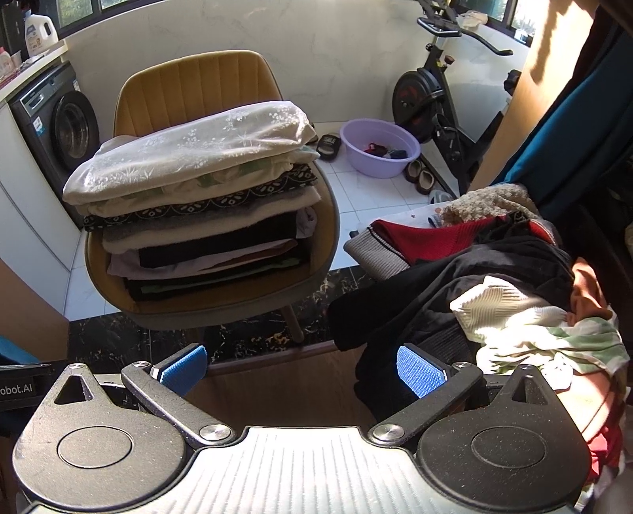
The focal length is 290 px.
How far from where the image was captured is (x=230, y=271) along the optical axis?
23.12 inches

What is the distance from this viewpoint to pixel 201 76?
0.577m

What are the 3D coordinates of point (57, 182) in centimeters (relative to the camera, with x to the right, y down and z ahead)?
(-114.9, -43.9, 98.5)

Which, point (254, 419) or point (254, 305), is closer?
point (254, 305)

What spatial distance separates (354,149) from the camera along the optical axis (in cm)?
145.9

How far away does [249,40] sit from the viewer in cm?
129.1

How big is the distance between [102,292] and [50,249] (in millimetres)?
882

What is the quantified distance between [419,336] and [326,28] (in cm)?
180.9

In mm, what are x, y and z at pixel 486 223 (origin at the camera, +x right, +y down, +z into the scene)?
(416, -118, 564)

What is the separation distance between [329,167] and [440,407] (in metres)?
1.690

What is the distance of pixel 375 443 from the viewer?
0.179 ft

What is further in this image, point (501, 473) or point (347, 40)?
point (347, 40)

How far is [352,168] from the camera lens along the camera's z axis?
5.317ft

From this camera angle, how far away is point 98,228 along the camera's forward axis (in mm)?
465

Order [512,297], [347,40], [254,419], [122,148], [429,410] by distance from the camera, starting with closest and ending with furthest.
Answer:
[429,410] → [512,297] → [122,148] → [254,419] → [347,40]

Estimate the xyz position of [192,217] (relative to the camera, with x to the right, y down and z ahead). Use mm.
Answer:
(-205, -109, 519)

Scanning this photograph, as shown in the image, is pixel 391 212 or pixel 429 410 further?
pixel 391 212

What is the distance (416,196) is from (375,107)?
865 millimetres

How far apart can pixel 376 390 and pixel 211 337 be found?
593mm

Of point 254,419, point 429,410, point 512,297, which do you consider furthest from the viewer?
point 254,419

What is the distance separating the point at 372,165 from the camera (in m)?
1.505

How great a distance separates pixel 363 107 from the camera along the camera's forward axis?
1.859 m

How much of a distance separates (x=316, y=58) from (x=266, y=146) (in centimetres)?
152.4
